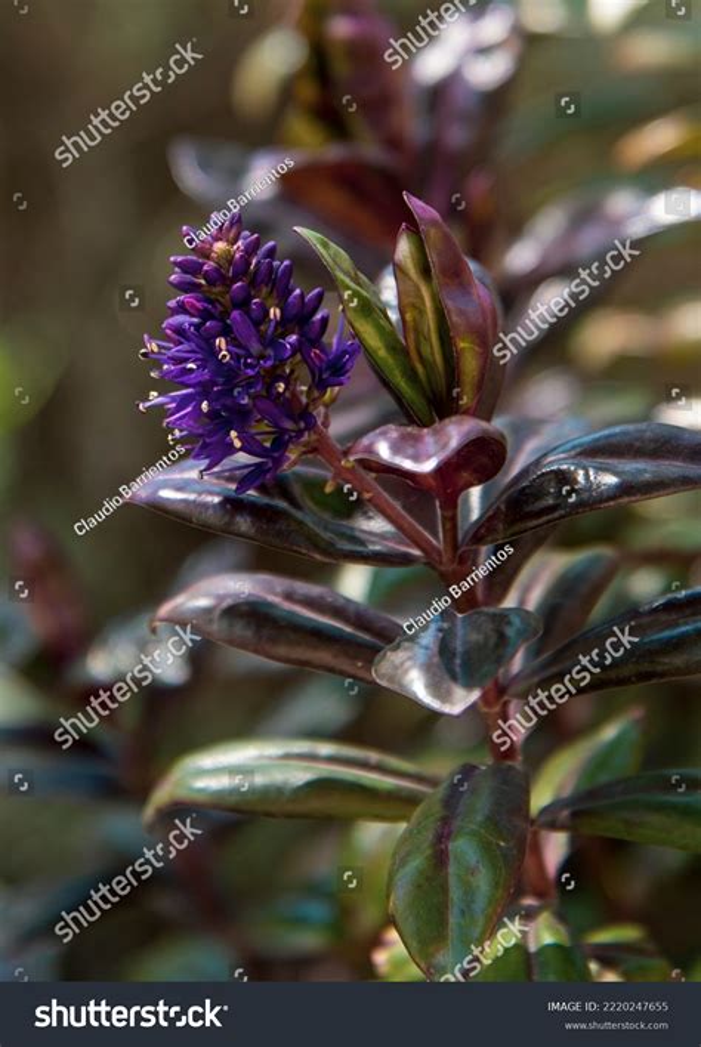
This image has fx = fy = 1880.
camera to the dark purple leaf at pixel (x=263, y=519) distance pls
Give it in centimeters. Roughly is fine. Return JSON. -> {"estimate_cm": 32}
For this image, determine the depth of the green leaf at pixel (x=292, y=783). Give it in centimeters. Roughly is fine. Return JSON. -> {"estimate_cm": 34}
Would you say the spot at pixel (x=370, y=195) sits under 30 cm away from the camera? Return JSON. -> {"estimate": false}
distance from camera to the spot at pixel (x=85, y=657), in centimeters? Roughly is fine. Return JSON. -> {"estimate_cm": 47}
